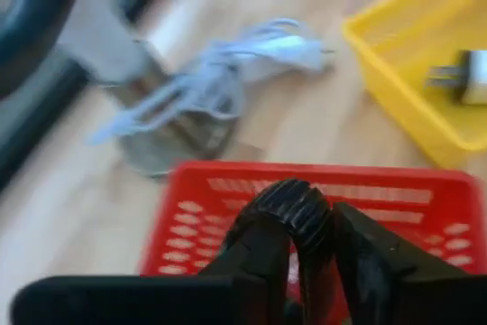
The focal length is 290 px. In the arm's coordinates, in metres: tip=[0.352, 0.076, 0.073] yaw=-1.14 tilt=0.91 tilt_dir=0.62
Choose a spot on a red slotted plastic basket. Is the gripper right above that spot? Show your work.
Red slotted plastic basket: pixel (423, 201)
Spot straight below the gripper: (313, 216)
Error right in the image: about 0.049 m
Error up in the image: about 0.017 m
Image right, in the arm's axes = (cos(yaw), sin(yaw)) = (cos(-1.14), sin(-1.14)) = (0.418, -0.909)
Image up, in the arm's axes = (-sin(yaw), cos(yaw)) = (0.909, 0.418)
Move = error right * image right + error up * image up = 0.049 * (0.418, -0.909) + 0.017 * (0.909, 0.418) = (0.036, -0.037) m
New position = tip + move = (0.352, 0.076) + (0.036, -0.037) = (0.388, 0.039) m
Length of the move = sqrt(0.036^2 + (-0.037)^2) = 0.052 m
Lined up (within 0.02 m)? 0.052 >= 0.02, so no
